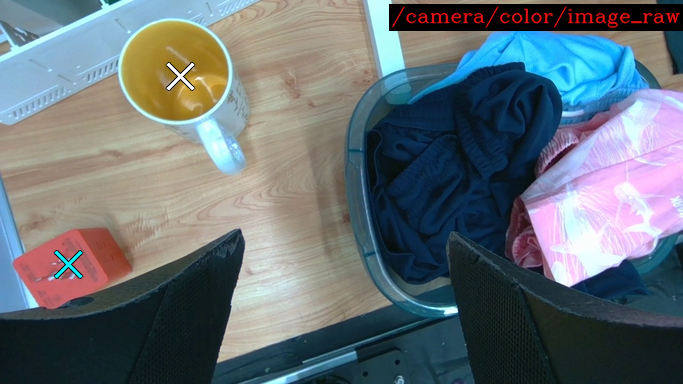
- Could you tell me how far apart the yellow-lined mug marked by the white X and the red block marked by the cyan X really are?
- 21.0 cm
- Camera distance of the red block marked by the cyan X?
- 31.9 cm
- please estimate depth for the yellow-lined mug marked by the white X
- 35.4 cm
